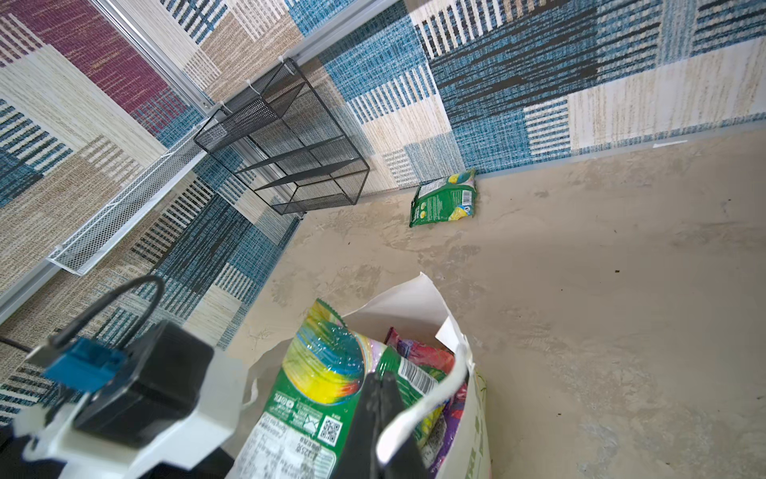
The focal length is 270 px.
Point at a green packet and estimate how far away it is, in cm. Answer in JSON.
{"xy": [445, 198], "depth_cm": 58.5}
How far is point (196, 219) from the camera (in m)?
0.772
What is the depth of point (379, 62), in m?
0.548
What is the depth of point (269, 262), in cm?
94.7
